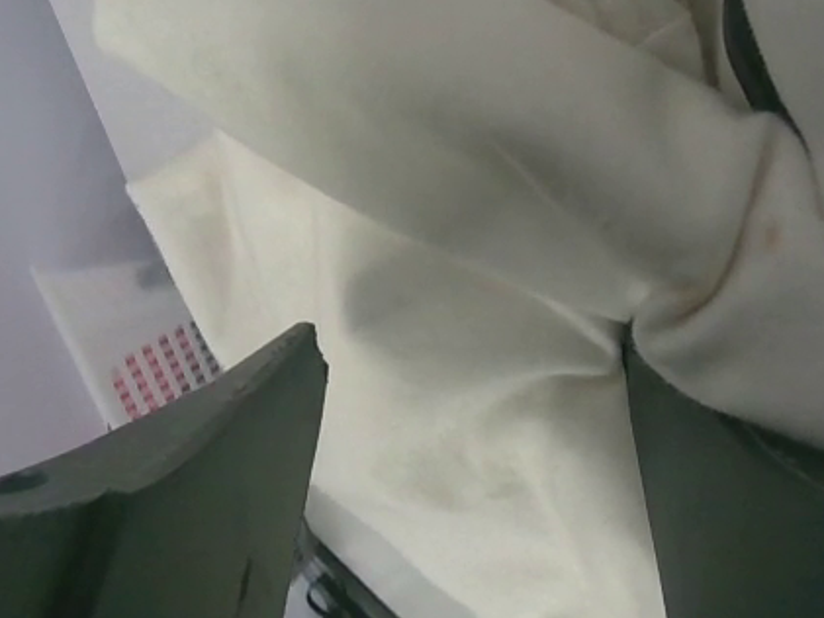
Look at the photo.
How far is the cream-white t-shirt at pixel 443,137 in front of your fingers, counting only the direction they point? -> It's 11 millimeters.
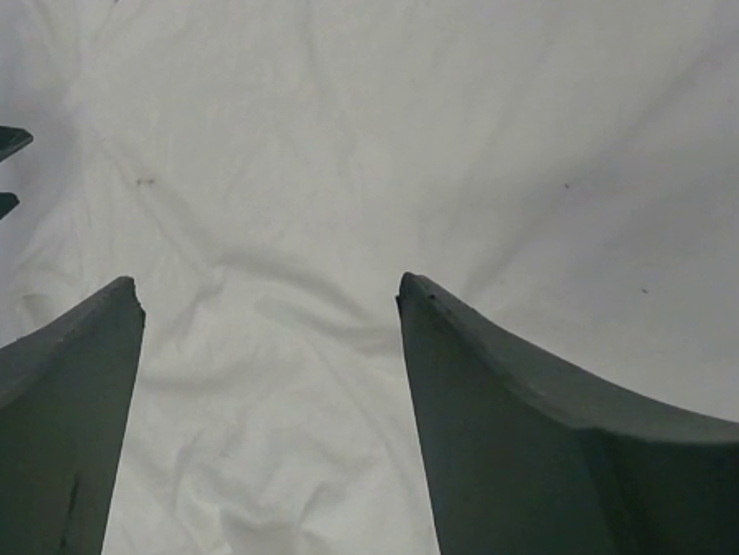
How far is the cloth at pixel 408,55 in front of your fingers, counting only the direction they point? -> It's 212 millimeters.
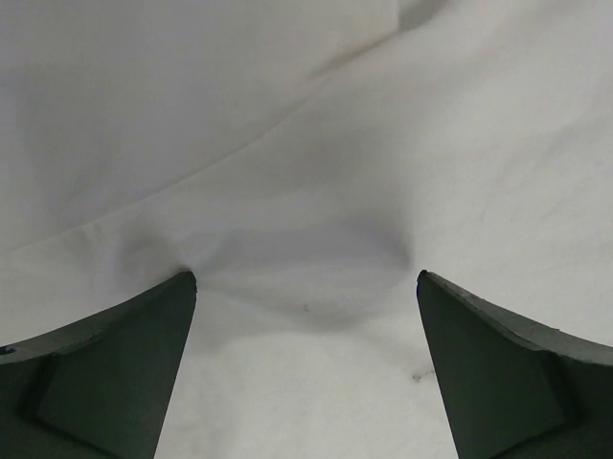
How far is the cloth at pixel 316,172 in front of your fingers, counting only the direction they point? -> It's 25 millimeters.
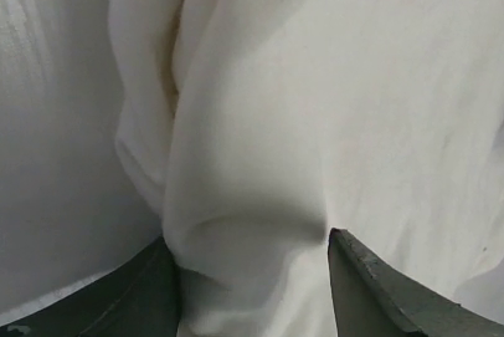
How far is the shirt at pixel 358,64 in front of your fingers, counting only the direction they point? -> It's 38 millimeters.
